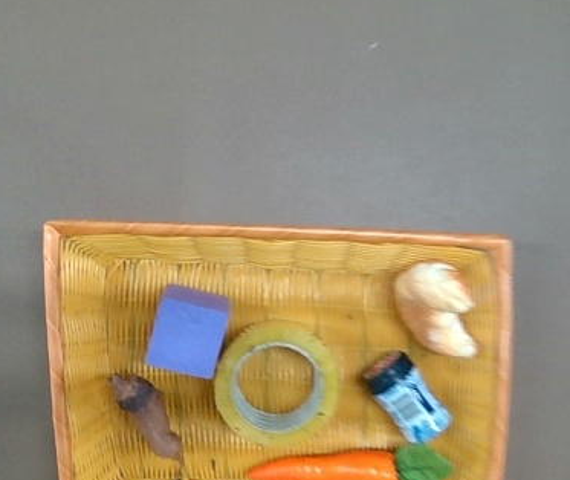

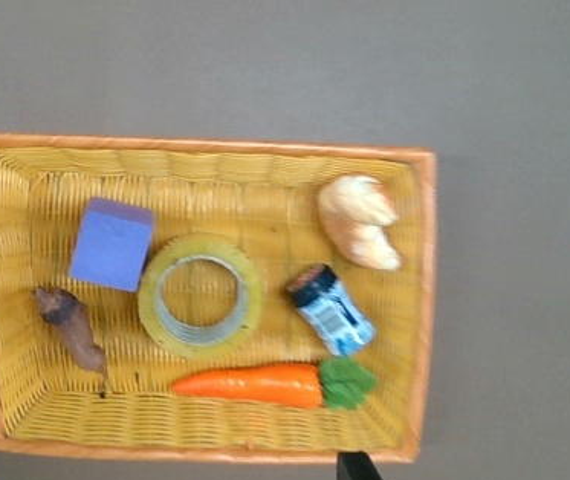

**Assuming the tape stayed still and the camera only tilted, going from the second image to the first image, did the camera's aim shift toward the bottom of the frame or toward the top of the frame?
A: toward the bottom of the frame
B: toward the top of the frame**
B

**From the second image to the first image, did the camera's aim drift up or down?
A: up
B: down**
A

